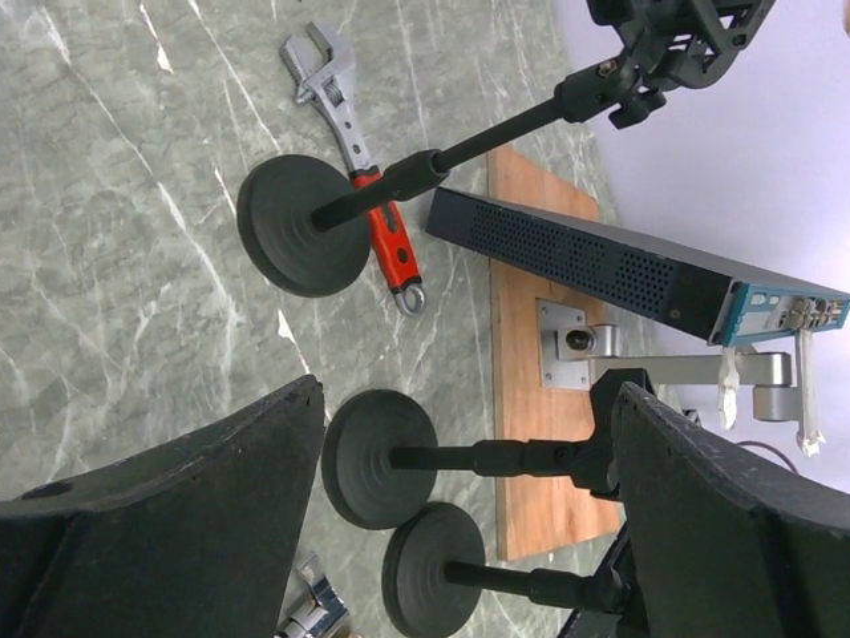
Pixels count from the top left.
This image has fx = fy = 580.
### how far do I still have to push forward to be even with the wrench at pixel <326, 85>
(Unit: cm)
36.1 cm ahead.

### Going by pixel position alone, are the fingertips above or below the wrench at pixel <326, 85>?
In the photo, the fingertips are below the wrench at pixel <326, 85>.

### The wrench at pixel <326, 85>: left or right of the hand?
Looks like left.

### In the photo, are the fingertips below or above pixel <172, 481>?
In the photo, the fingertips are above pixel <172, 481>.

